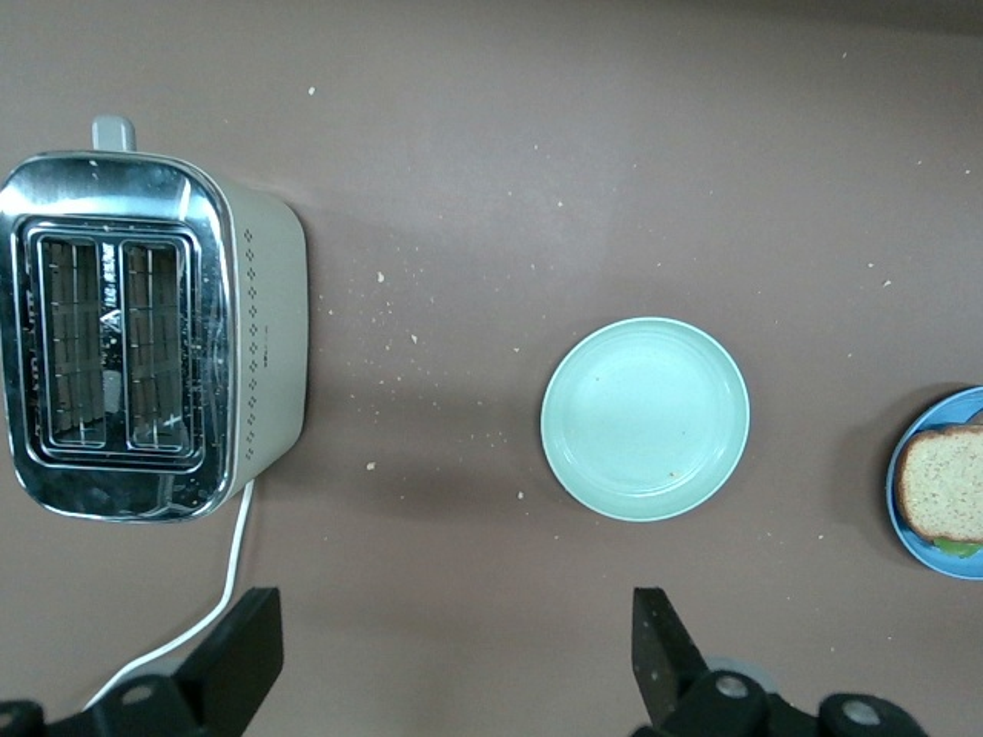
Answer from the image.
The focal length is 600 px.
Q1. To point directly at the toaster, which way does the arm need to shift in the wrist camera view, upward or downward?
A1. Going by the hand-eye camera, the hand must shift toward the toaster up.

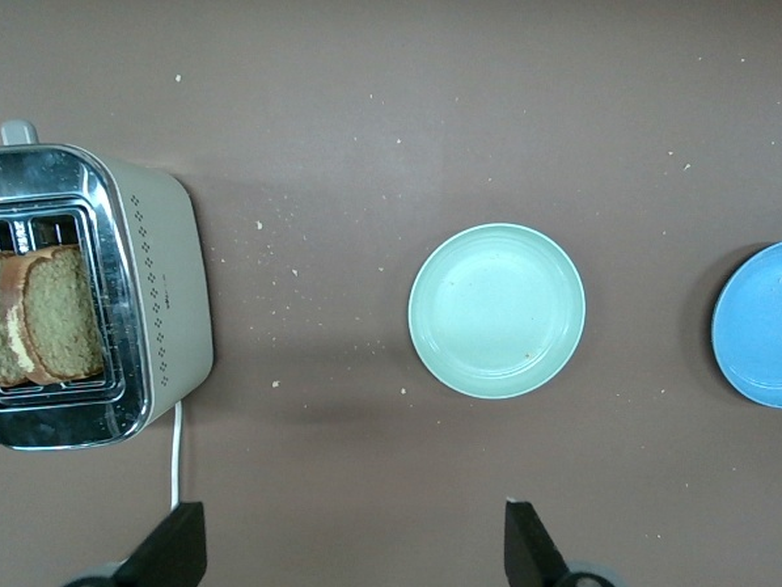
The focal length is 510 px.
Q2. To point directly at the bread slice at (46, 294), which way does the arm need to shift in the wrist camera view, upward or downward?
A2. Going by the hand-eye camera, the hand must shift toward the bread slice at (46, 294) up.

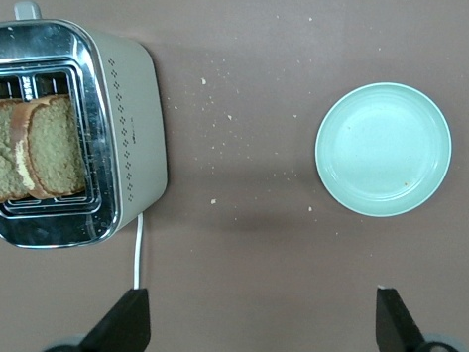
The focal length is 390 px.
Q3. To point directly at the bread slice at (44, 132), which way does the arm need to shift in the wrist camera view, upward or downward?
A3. Going by the hand-eye camera, the hand must shift toward the bread slice at (44, 132) up.

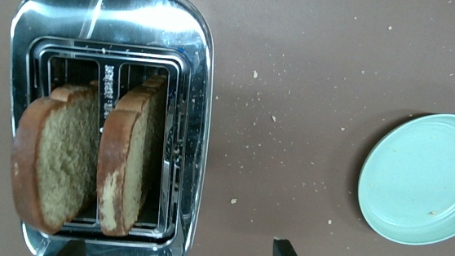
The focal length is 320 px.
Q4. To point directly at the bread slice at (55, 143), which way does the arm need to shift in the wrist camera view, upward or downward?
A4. Going by the hand-eye camera, the hand must shift toward the bread slice at (55, 143) up.

